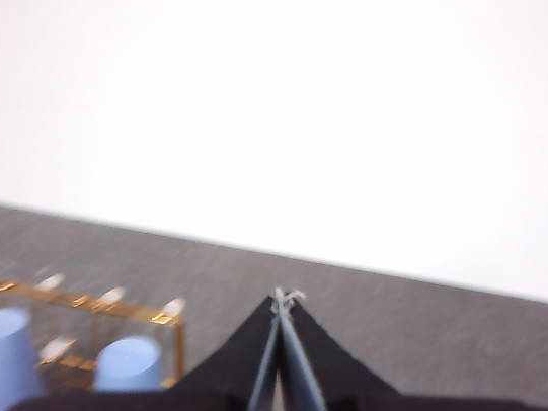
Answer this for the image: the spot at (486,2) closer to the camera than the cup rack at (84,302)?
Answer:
nope
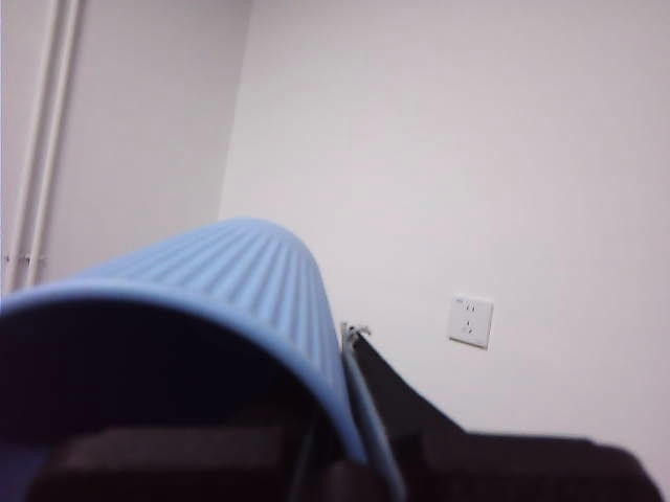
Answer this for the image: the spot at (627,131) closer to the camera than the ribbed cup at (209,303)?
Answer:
nope
